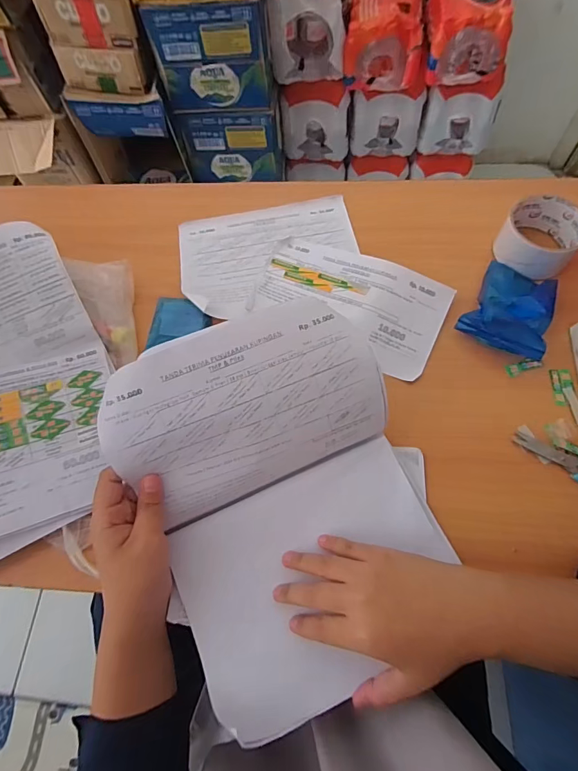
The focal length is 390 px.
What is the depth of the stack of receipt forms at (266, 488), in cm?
30.3
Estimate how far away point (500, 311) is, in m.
0.396
